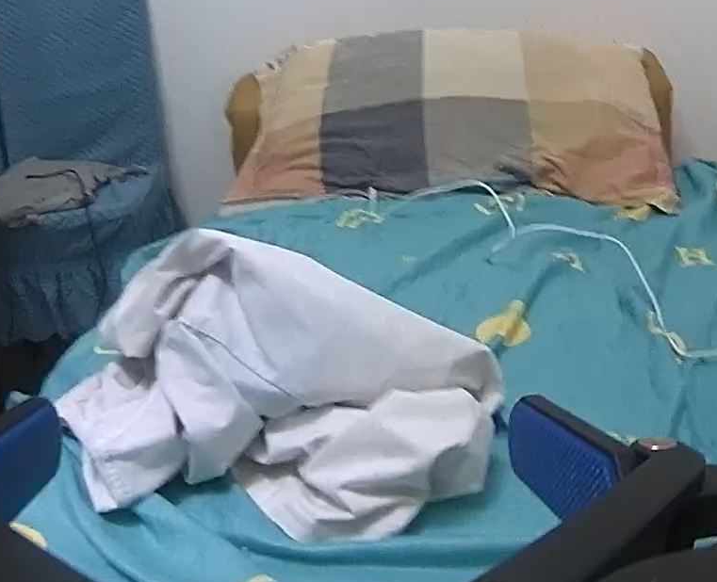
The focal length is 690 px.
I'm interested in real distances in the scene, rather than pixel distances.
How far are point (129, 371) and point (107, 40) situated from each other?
109.7 centimetres

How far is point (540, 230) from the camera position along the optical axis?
886 millimetres

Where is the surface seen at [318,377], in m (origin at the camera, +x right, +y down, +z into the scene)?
(-0.025, 0.055, 0.449)

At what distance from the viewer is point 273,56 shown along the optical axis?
54.69 inches

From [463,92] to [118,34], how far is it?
0.757m

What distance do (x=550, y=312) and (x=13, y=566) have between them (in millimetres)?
662

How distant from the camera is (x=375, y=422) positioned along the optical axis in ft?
1.332

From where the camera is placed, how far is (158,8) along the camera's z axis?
4.511ft

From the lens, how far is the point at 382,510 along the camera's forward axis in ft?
1.317

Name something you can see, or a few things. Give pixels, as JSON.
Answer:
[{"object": "white cable", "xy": [641, 277]}]

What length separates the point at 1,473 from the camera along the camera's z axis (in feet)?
0.321

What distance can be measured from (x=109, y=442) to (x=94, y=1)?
4.002 feet

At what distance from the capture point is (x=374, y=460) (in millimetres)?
401

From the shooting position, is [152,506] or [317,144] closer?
[152,506]

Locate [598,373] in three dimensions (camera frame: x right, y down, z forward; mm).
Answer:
(207, 73, 578)

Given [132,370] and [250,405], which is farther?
[132,370]

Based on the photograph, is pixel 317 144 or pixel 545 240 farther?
pixel 317 144

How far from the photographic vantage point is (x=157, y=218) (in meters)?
1.301
